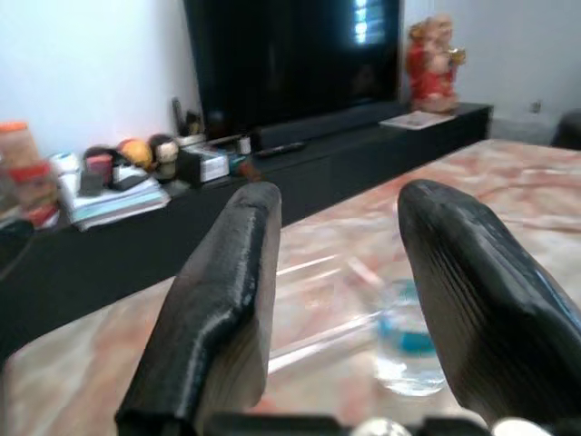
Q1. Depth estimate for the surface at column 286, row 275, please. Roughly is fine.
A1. 40 cm

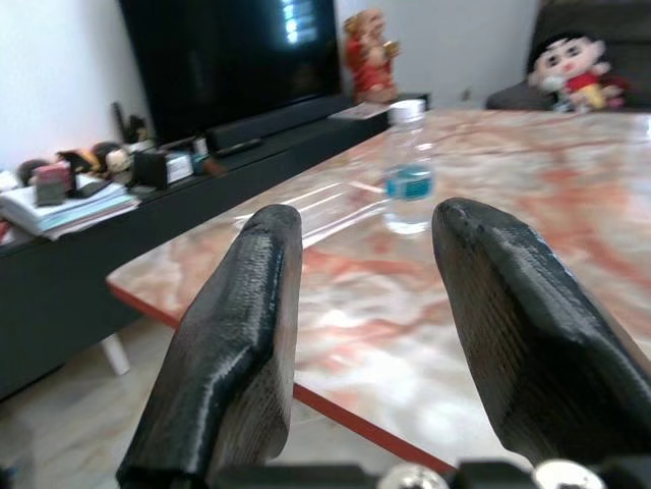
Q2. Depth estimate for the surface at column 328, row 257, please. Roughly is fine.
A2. 44 cm

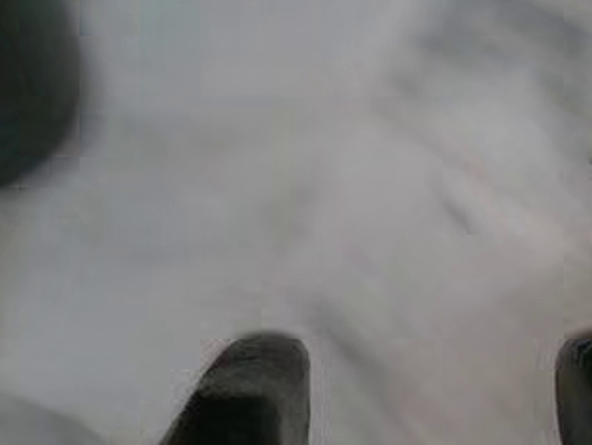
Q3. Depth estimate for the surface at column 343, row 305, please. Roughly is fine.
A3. 76 cm

